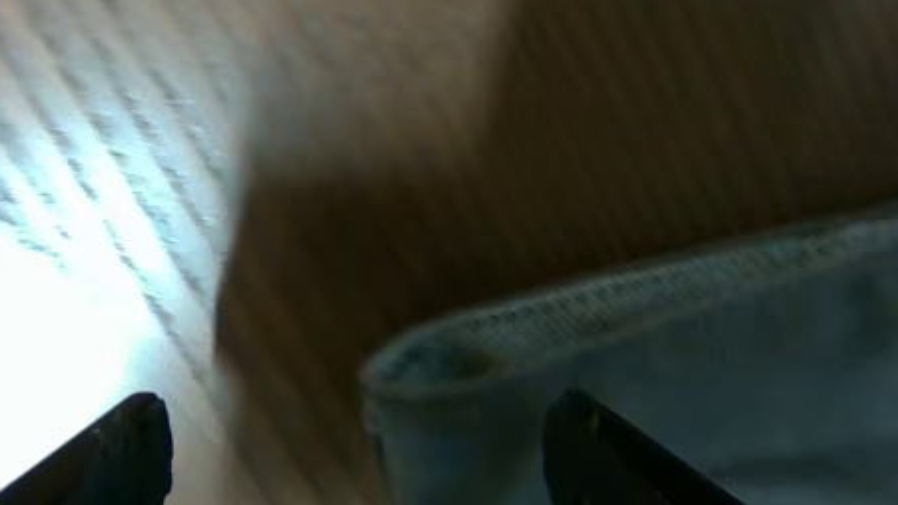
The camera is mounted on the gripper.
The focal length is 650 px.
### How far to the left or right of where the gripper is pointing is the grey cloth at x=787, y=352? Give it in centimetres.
Right: 8.2cm.

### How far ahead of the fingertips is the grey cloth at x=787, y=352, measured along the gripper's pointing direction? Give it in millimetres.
27mm.

